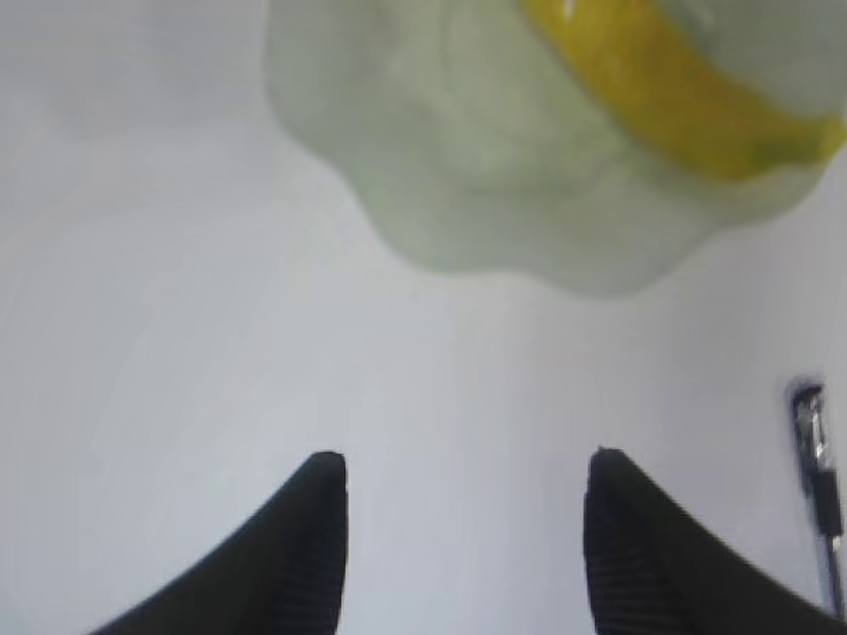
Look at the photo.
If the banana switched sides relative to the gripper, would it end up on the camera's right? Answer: no
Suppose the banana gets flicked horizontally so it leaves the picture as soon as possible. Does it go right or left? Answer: right
